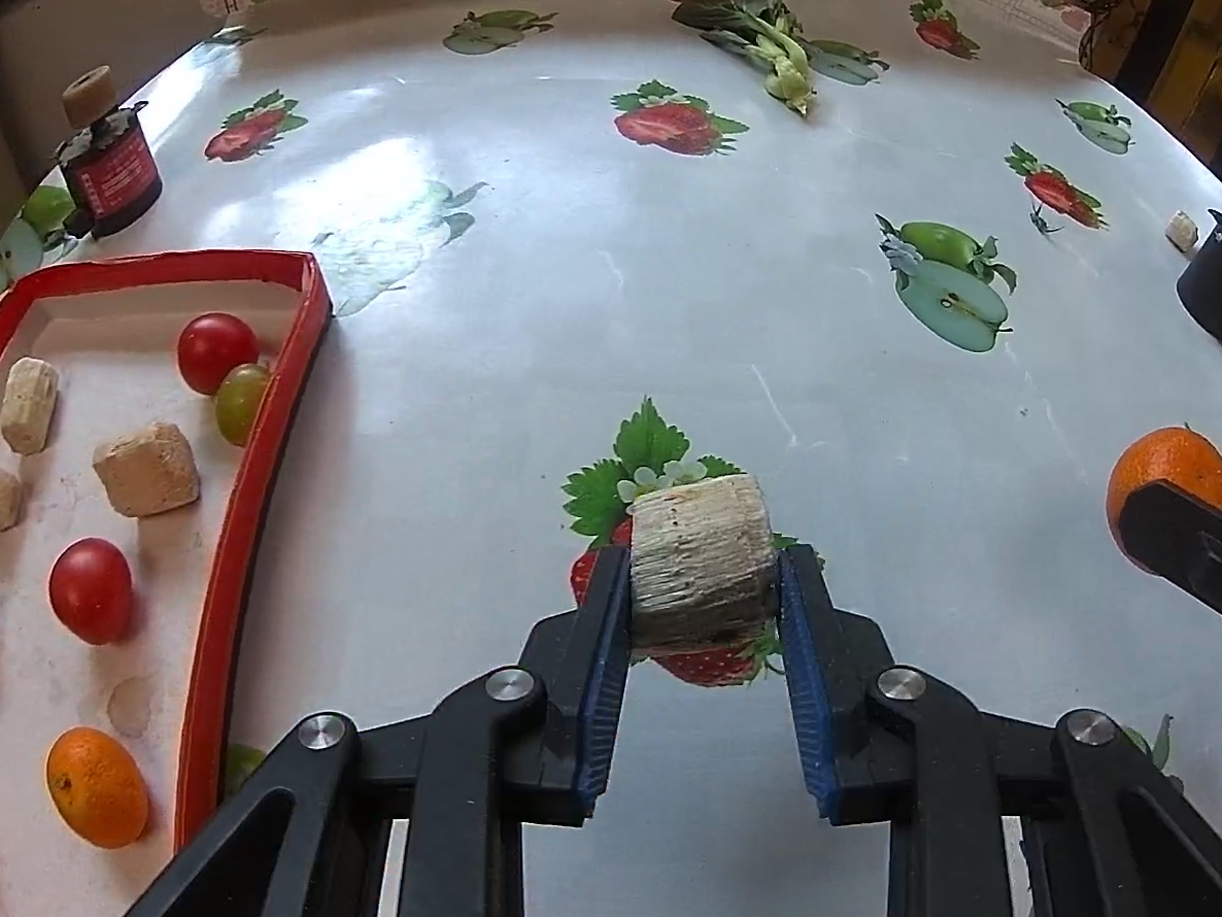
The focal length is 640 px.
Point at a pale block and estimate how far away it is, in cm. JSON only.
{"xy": [702, 567], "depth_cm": 11.5}
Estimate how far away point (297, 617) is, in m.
0.153
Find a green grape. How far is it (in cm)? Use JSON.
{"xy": [241, 402], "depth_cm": 16.9}
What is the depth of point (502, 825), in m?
0.056
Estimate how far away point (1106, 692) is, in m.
0.172
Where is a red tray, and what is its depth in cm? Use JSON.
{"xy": [251, 487], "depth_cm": 15.3}
